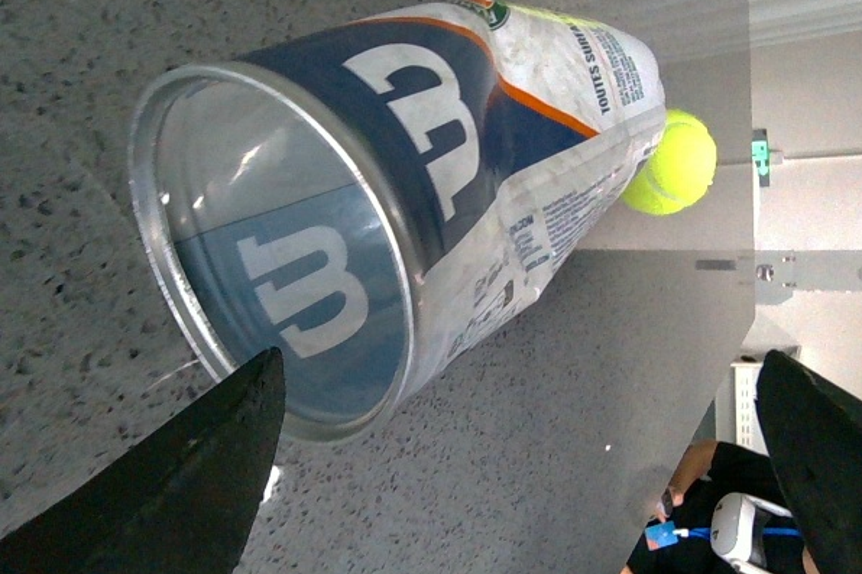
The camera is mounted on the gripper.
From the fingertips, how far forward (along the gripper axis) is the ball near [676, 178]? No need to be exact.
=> About 10 inches.
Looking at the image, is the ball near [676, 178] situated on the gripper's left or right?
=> Right.
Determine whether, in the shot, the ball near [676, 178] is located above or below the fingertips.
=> Above.
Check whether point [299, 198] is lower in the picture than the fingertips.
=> Nope.
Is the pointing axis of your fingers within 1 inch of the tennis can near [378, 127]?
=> Nope.
